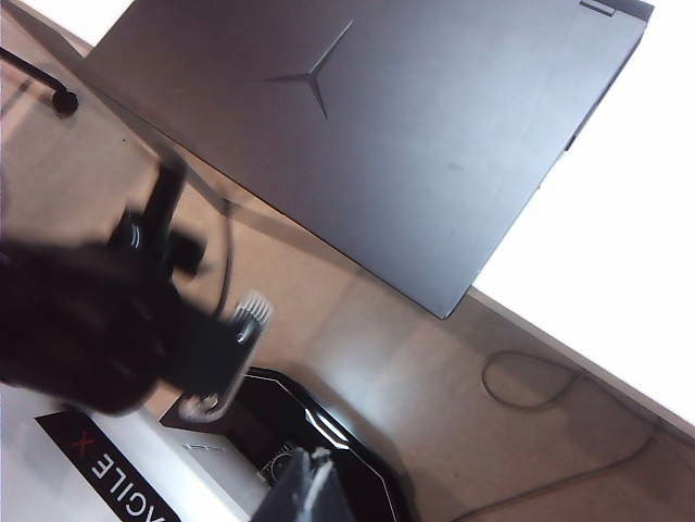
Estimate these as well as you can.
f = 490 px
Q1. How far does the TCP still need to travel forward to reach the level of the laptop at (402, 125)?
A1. 27.5cm.

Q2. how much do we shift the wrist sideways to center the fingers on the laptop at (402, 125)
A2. Right 3.6cm.

